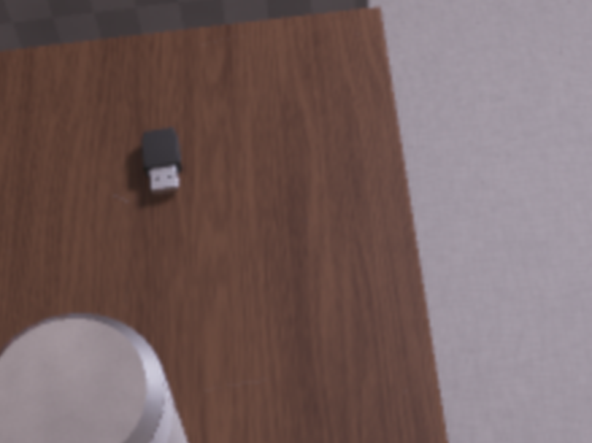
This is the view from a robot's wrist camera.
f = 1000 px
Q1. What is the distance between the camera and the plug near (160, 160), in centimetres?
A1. About 46.5 centimetres from the camera.

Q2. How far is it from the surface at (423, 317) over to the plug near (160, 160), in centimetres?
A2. About 13.8 centimetres.

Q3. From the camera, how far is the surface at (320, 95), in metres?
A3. The depth is 0.494 metres.

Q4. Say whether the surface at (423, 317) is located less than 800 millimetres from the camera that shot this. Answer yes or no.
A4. Yes

